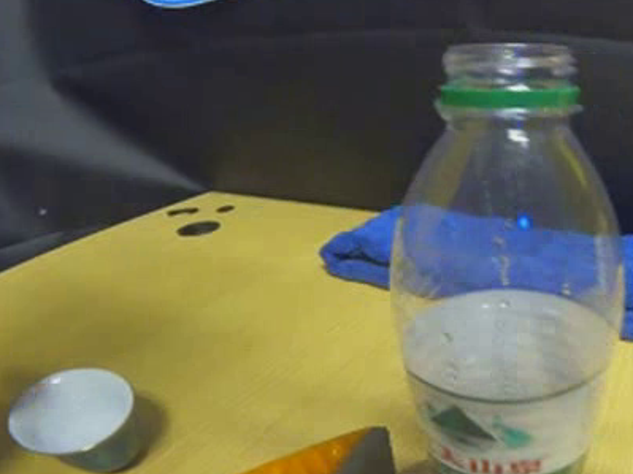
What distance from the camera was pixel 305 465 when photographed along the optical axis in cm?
12.3

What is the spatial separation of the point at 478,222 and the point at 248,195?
641 millimetres

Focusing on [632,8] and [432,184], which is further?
[632,8]

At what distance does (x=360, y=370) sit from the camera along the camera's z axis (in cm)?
32.1

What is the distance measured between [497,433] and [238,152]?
60.3 cm

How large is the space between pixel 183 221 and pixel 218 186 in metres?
0.108

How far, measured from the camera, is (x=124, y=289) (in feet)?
1.660

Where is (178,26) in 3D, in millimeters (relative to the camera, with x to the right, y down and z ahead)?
(-225, -311, 550)

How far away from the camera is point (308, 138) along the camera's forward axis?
1.881ft

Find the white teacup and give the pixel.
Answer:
(76, 417)

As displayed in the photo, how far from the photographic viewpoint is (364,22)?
16.65 inches

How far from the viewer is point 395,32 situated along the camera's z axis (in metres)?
0.412

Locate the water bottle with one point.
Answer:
(505,294)

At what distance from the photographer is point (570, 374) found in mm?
114

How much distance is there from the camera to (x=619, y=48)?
0.301m

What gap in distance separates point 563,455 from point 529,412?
0.110ft

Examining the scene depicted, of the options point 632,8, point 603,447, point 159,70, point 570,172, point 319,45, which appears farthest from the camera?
point 159,70

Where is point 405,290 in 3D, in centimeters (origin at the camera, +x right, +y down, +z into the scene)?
(2.5, 1.7, 13.1)

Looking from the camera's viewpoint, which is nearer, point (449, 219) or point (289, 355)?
point (449, 219)
